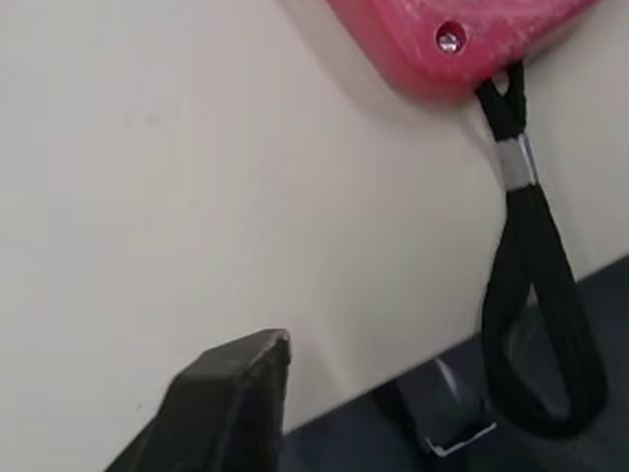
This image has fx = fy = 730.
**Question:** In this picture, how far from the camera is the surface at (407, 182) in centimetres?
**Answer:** About 13 centimetres.

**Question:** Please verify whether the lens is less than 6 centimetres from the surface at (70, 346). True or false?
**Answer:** False.

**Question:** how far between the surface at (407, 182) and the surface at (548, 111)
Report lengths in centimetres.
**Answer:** About 3 centimetres.

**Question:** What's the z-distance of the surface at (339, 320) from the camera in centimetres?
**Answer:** About 12 centimetres.

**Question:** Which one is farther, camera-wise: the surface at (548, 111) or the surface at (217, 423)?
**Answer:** The surface at (548, 111).

